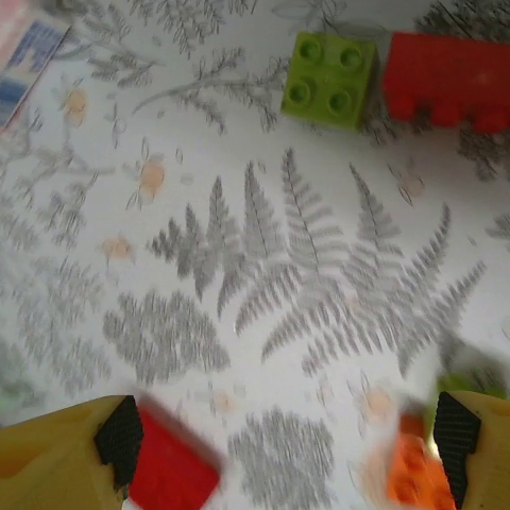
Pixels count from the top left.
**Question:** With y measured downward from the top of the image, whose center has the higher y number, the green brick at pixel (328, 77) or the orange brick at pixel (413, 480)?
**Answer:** the orange brick

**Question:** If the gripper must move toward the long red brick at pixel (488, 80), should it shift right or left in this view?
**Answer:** right

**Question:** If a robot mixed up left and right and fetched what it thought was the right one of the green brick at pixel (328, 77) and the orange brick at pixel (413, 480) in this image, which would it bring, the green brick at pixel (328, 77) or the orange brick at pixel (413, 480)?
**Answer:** the green brick

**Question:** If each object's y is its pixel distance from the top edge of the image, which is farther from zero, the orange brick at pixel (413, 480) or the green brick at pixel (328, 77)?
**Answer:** the orange brick

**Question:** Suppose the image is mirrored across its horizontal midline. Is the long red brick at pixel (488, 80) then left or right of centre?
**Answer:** right

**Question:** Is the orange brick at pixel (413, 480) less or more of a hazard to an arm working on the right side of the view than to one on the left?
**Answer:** more

